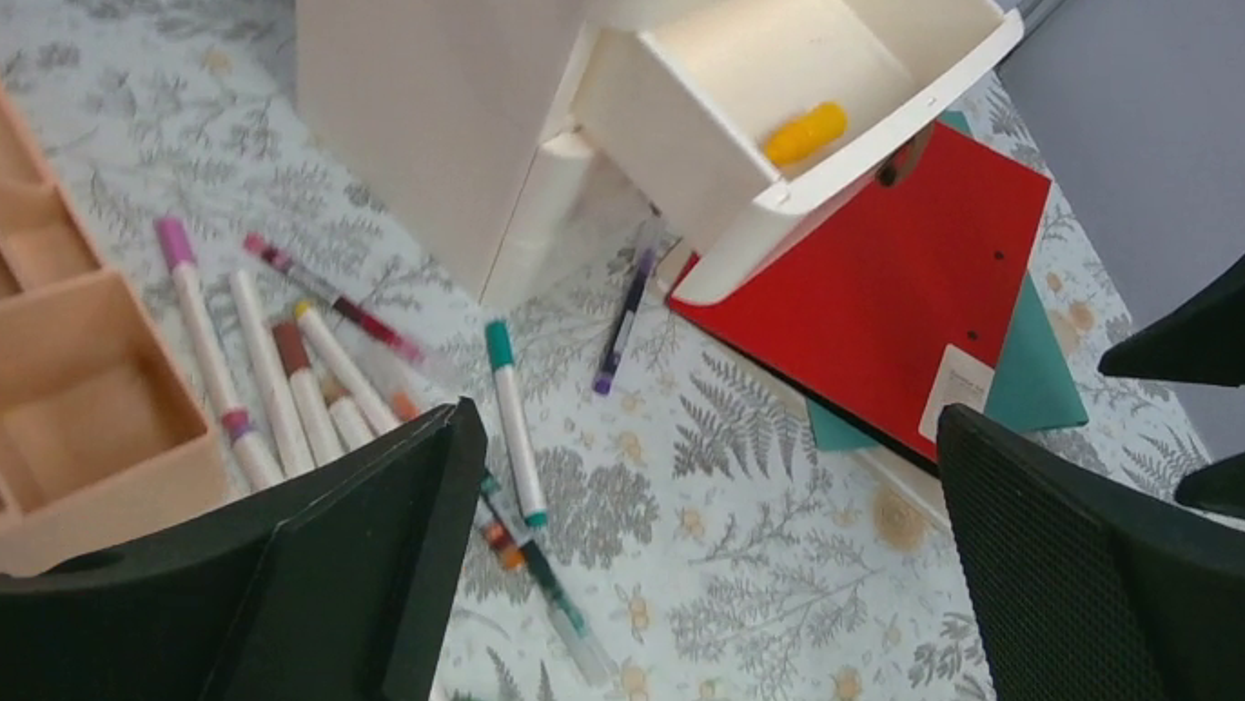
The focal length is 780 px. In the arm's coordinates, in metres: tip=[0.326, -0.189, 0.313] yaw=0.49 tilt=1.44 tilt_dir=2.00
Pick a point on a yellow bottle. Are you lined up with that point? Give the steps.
Yellow bottle: pixel (817, 128)
Spot straight below the gripper: (450, 643)
Error right in the image: about 0.119 m
Error up in the image: about 0.236 m
Image right, in the arm's axes = (cos(yaw), sin(yaw)) = (cos(0.49), sin(0.49)) = (0.882, 0.471)
Image up, in the arm's axes = (-sin(yaw), cos(yaw)) = (-0.471, 0.882)
Move = error right * image right + error up * image up = 0.119 * (0.882, 0.471) + 0.236 * (-0.471, 0.882) = (-0.006, 0.264) m
New position = tip + move = (0.326, -0.189) + (-0.006, 0.264) = (0.320, 0.075) m
Length of the move = sqrt((-0.006)^2 + 0.264^2) = 0.264 m
Lined up (within 0.02 m)? 0.264 >= 0.02, so no
